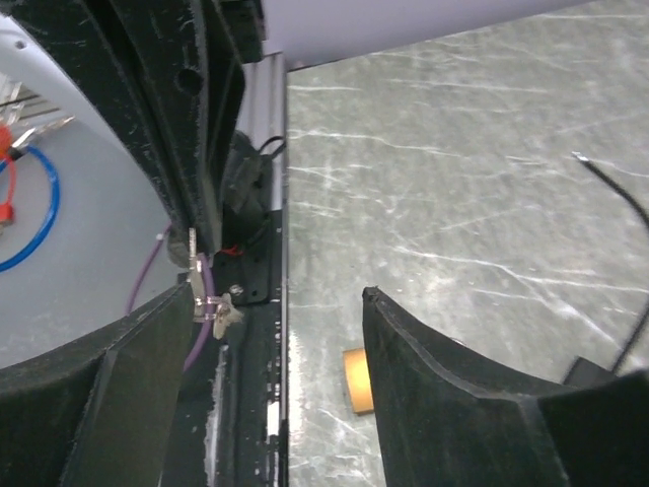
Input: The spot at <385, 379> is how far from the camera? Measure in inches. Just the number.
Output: 4.5
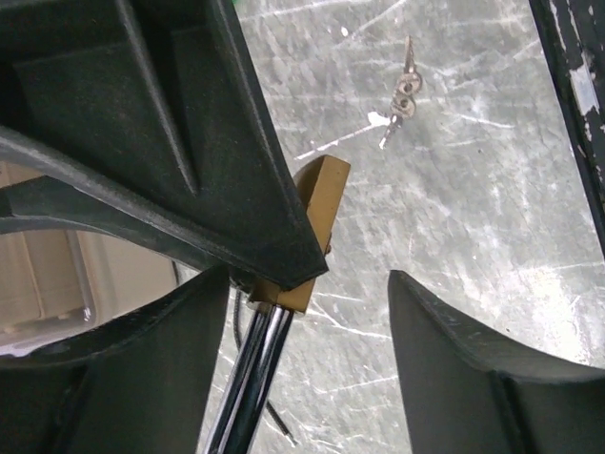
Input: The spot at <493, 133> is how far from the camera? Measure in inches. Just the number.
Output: 11.4
